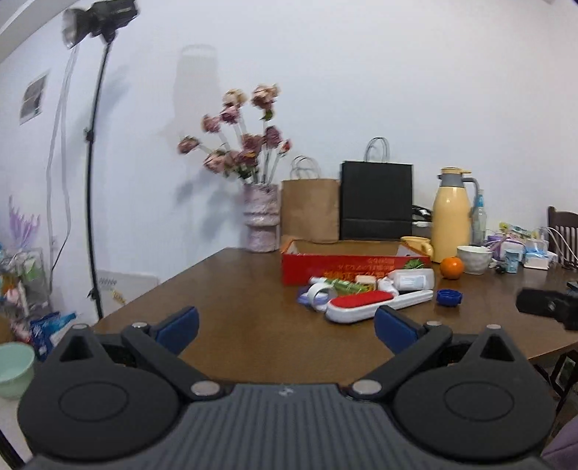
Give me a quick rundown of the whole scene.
A black gripper is at the bottom of the view, facing a brown tabletop with a group of small items on it, including a red-and-white one and a blue one. Behind them are a red open box, a brown bag, a black bag, a vase of pinkish flowers and a yellow jug. A plain white panel or wall fills much of the background, with more clutter off to the sides.

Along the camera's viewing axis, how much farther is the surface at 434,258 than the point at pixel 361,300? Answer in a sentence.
The difference in camera distance, the surface at 434,258 minus the point at pixel 361,300, is 39.9 centimeters.

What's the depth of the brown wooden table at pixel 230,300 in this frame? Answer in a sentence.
The photo places the brown wooden table at pixel 230,300 at a depth of 49.7 centimeters.

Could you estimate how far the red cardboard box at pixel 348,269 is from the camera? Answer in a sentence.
Looking through the camera, the red cardboard box at pixel 348,269 is about 57.3 centimeters away.

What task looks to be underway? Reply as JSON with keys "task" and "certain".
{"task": "possibly picking up or sorting the small items on the table, nothing visibly grasped yet", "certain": false}

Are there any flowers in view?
Yes, there are pinkish flowers in a vase at the back of the table.

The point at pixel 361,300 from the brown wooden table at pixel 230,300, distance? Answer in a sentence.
From the point at pixel 361,300 to the brown wooden table at pixel 230,300 it is 23.8 centimeters.

